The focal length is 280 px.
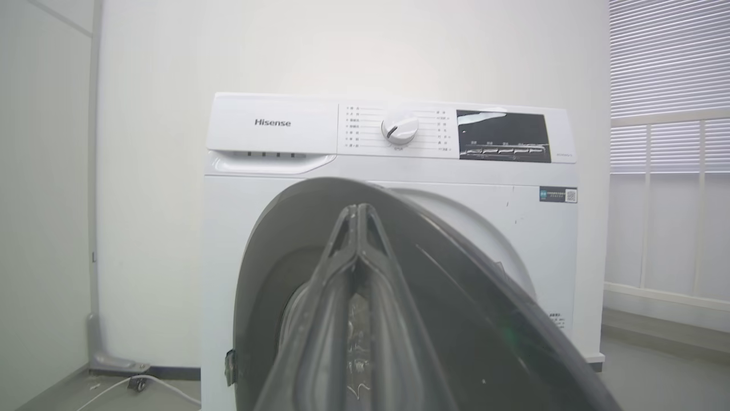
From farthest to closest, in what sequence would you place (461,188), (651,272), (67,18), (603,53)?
(651,272) → (603,53) → (67,18) → (461,188)

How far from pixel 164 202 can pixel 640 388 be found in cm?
191.0

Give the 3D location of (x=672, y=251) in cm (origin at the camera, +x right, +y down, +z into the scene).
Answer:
(156.6, 27.1, 132.8)

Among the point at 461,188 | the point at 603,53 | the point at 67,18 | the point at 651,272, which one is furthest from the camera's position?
the point at 651,272

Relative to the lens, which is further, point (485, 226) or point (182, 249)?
point (182, 249)

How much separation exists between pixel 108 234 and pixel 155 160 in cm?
33.1

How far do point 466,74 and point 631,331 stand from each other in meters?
1.506

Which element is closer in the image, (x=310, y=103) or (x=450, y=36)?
(x=310, y=103)

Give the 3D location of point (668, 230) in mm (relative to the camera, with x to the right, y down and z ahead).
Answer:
(1542, 164, 1330)

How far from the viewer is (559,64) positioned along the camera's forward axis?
104.1 cm

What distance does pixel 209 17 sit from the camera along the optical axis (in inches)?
38.78

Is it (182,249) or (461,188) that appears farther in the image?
(182,249)

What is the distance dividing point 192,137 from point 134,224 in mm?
388

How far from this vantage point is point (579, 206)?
1.085 metres

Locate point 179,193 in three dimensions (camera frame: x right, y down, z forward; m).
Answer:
(-0.667, -0.017, 1.014)

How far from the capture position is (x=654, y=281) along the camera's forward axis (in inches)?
55.00

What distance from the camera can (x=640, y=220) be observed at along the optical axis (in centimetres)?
143.9

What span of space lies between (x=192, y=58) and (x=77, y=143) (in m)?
0.494

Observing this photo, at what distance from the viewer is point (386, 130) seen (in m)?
0.450

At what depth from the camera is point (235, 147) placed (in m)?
0.444

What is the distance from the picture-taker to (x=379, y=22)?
1011mm

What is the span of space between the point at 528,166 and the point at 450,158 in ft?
0.438

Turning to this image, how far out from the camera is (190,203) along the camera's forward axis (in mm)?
1017
